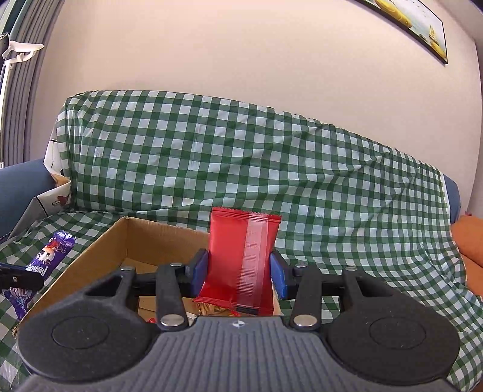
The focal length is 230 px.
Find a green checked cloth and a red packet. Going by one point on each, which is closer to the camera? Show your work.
Green checked cloth: at (161, 157), depth ≈ 62.2 cm
Red packet: at (242, 237), depth ≈ 13.7 cm
Comparison: 13.7 < 62.2
Closer to the camera: red packet
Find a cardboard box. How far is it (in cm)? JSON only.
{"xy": [141, 244], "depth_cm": 42.9}
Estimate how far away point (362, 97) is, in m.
0.787
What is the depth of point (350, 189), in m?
0.712
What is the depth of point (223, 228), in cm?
14.0
